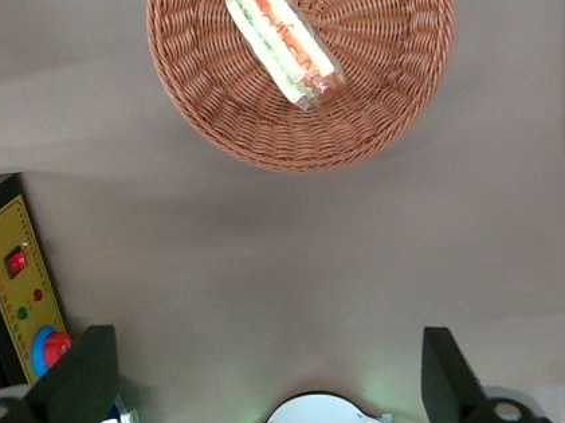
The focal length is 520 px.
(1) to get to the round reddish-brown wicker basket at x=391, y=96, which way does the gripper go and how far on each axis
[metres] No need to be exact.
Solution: Right 0.10 m, up 0.06 m and forward 0.40 m
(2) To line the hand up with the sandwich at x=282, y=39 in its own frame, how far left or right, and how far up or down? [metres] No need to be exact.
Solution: Left 0.01 m and up 0.11 m
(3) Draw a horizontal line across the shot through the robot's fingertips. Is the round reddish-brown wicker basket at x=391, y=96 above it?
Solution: Yes
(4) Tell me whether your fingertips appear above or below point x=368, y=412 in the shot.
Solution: Above
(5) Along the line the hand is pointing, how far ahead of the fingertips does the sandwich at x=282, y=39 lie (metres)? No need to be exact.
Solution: 0.32 m
